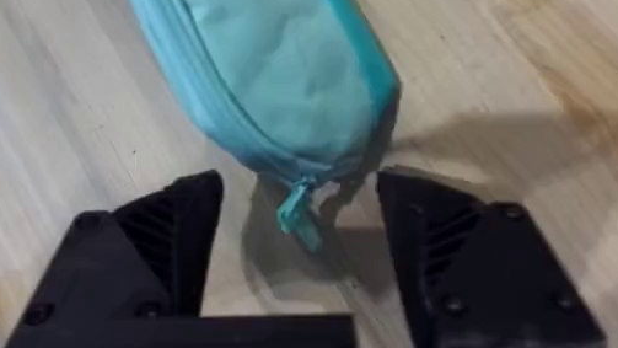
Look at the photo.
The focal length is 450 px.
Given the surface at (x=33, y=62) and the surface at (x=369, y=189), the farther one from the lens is the surface at (x=33, y=62).
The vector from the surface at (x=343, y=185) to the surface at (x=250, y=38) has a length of 10.1 centimeters.
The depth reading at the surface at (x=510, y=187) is 20.7 centimeters.
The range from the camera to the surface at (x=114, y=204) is 28.8 centimeters.
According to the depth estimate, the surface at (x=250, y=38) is 15.9 centimeters from the camera.
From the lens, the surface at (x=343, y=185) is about 23.4 centimeters away.
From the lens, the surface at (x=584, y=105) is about 19.3 centimeters away.
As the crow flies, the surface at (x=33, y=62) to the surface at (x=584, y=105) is 32.6 centimeters.
